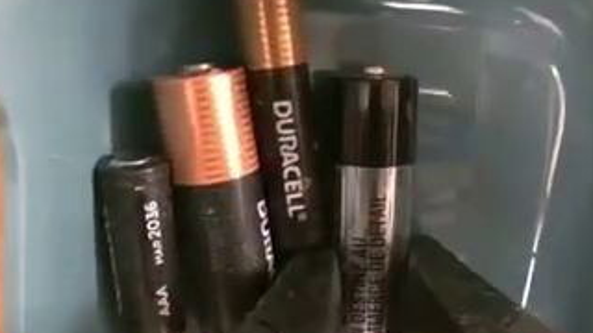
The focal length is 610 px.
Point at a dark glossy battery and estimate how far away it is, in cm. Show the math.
Position in the image: (134, 176)
Endpoints: (113, 273), (178, 266)
Apparent size = √((178 - 113)² + (273 - 266)²) = 65 px
Real size ≈ 1.1 cm
Depth = focal length × real size / apparent size = 610 × 1.1 / 65 = 10.3 cm
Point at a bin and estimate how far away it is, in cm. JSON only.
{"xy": [556, 30], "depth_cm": 11.7}
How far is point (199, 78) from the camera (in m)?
0.098
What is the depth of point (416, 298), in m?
0.080
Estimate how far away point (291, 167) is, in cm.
10.3
